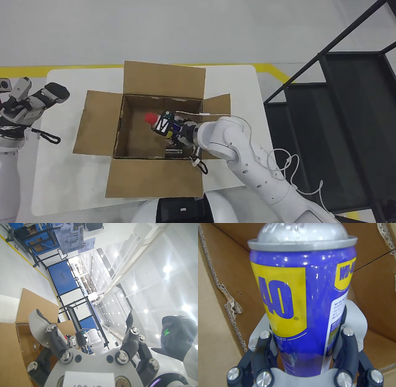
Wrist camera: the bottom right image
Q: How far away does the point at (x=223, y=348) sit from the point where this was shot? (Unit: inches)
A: I'd estimate 5.5 inches.
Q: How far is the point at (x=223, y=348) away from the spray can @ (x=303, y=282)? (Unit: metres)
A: Straight line: 0.145 metres.
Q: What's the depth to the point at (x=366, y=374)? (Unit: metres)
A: About 0.062 metres.
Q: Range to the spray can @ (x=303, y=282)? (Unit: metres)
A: Maybe 0.053 metres.
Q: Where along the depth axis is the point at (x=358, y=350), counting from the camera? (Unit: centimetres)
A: 7.0 centimetres, roughly.
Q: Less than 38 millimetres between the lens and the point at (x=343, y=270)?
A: no
